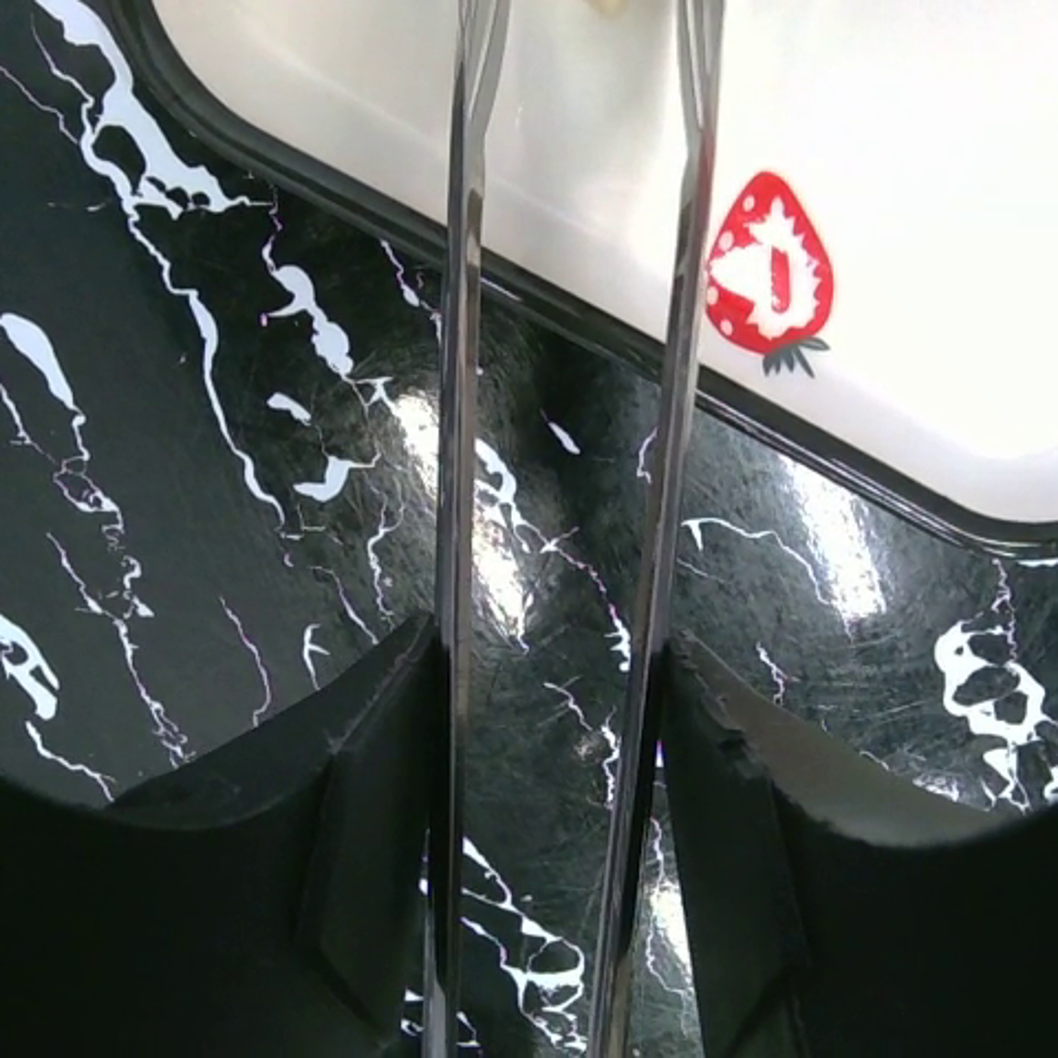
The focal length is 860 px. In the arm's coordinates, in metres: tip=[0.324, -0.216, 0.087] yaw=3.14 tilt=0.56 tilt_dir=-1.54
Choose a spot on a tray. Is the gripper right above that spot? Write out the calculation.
Tray: pixel (988, 265)
Going straight down, the gripper lands at: (563, 523)
Offset right in the image ≈ 0.096 m
Offset up in the image ≈ 0.065 m
Image right, in the arm's axes = (cos(yaw), sin(yaw)) = (cos(3.14), sin(3.14)) = (-1.000, 0.002)
Image up, in the arm's axes = (-sin(yaw), cos(yaw)) = (-0.002, -1.000)
Move = offset right · image right + offset up · image up = 0.096 · (-1.000, 0.002) + 0.065 · (-0.002, -1.000) = (-0.096, -0.065) m
Target = tip + move = (0.324, -0.216) + (-0.096, -0.065) = (0.228, -0.281) m
Length of the move = √((-0.096)² + (-0.065)²) = 0.116 m
Lined up (within 0.02 m)? 0.116 ≥ 0.02, so no
